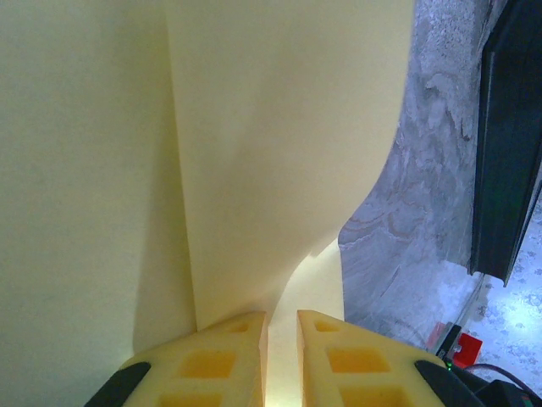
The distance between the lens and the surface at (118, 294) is 6 cm.
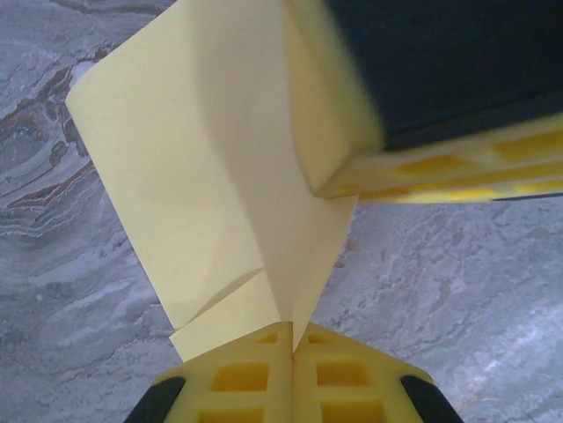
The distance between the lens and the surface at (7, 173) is 14 cm.
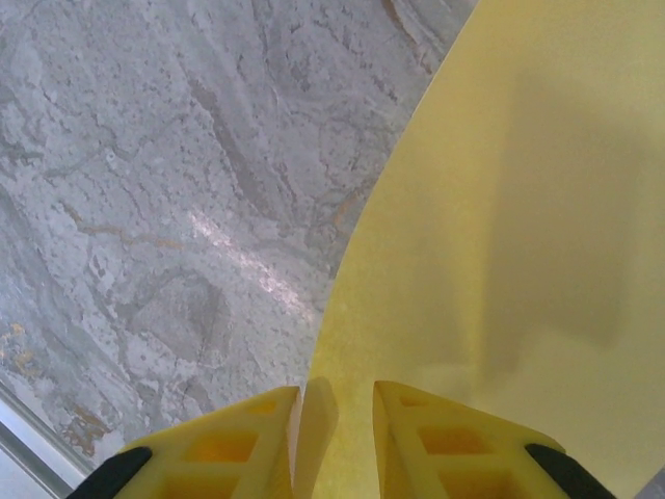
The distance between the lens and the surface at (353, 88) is 11 cm.
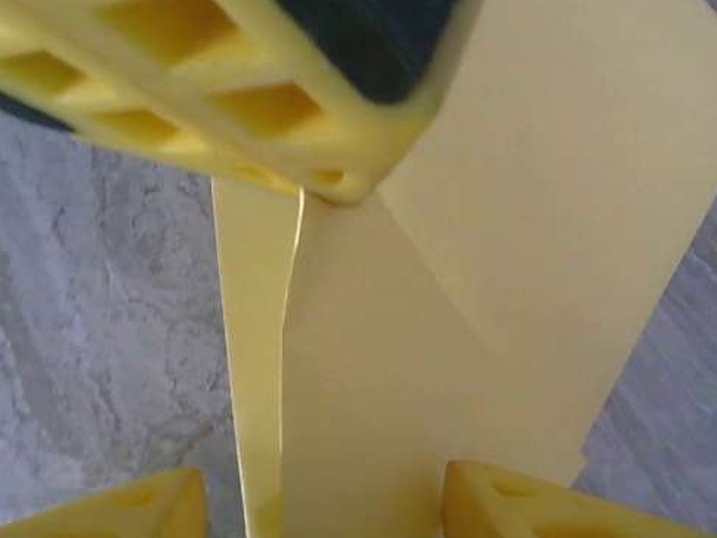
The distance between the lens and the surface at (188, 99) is 5 cm.
